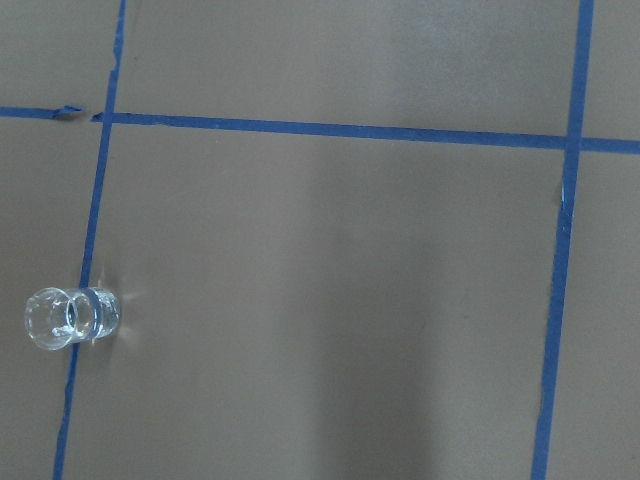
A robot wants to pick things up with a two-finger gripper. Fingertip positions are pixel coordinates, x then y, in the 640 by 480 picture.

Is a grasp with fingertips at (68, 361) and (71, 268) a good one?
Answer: Yes

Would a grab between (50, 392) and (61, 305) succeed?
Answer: No

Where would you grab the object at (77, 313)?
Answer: [[71, 274], [79, 356]]

